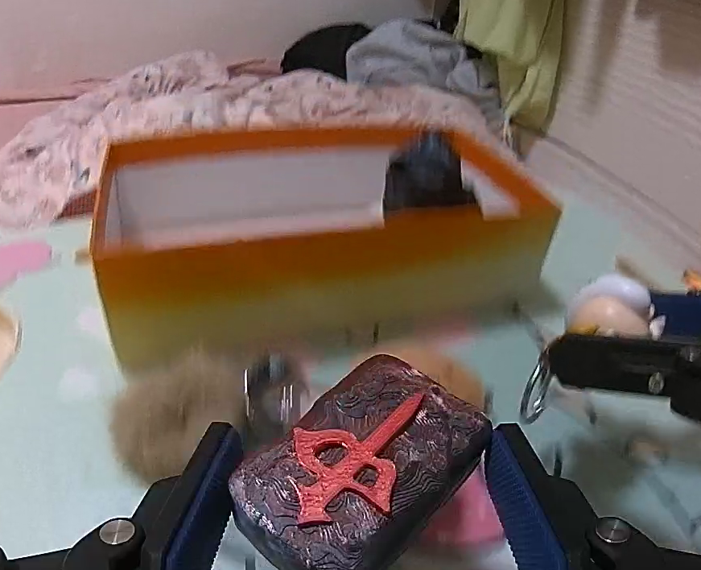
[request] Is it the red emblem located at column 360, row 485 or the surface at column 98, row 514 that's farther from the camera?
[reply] the surface at column 98, row 514
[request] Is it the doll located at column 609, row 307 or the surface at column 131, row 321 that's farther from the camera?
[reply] the surface at column 131, row 321
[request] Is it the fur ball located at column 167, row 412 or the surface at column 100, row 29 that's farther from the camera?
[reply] the surface at column 100, row 29
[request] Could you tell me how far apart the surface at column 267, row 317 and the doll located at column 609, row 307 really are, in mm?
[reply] about 140 millimeters
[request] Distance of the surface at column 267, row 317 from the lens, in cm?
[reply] about 21.6 centimeters
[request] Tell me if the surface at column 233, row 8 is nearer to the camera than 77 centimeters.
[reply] no
